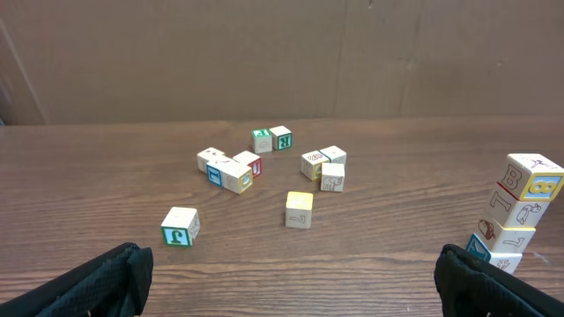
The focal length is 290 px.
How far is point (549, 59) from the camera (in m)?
0.597
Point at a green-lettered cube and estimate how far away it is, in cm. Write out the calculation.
Position in the image: (181, 223)
Edges: (179, 246), (182, 207)
Size in the image = √((182 - 179)² + (246 - 207)²) = 39 px
Physical size ≈ 4.1 cm
Distance = focal length · physical size / size in the image = 290 · 4.1 / 39 = 30.5 cm
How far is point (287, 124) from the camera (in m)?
0.602
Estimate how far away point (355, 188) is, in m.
0.408
